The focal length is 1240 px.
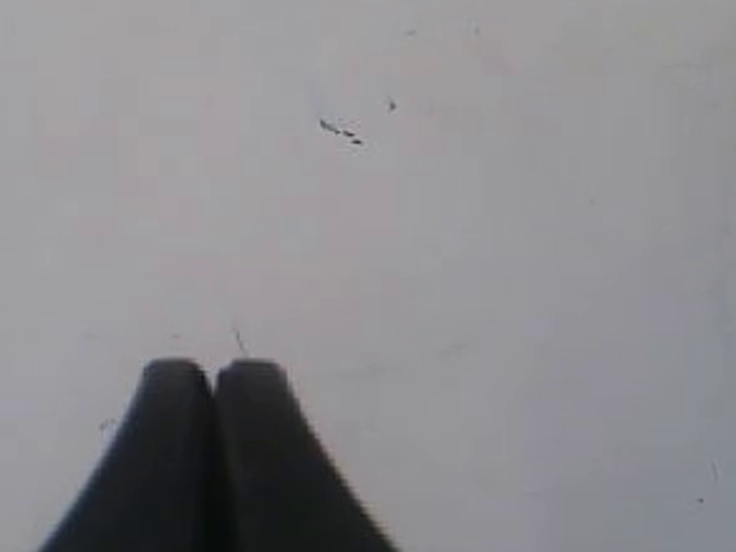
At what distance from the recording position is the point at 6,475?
10.02 inches

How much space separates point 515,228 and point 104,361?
0.326ft

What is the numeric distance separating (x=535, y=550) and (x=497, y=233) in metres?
0.078

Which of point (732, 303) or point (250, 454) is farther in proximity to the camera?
point (732, 303)

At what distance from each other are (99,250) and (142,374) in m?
0.040

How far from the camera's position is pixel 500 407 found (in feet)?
0.871

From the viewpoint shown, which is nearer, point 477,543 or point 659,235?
point 477,543

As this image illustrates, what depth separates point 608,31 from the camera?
34.0cm

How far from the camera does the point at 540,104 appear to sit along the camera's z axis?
32.3 centimetres

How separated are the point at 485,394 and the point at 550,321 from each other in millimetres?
24

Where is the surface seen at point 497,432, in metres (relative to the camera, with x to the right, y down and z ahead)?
(0.025, 0.031, 0.262)

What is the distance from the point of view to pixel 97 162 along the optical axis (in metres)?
0.312

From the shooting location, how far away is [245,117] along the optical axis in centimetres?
32.2

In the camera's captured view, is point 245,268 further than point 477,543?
Yes

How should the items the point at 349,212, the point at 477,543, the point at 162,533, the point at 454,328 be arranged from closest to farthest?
the point at 162,533 → the point at 477,543 → the point at 454,328 → the point at 349,212

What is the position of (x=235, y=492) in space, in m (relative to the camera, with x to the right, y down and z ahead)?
(-0.010, 0.016, 0.093)

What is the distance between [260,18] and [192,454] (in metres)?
0.265

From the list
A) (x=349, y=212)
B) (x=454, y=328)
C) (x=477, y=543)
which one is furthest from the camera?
(x=349, y=212)

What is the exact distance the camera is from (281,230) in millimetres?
296

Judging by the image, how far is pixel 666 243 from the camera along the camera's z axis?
0.294 metres

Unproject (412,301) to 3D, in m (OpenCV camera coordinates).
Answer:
(0.010, 0.005, 0.282)

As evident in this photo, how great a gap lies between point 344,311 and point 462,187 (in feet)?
0.154

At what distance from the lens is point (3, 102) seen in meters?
0.327
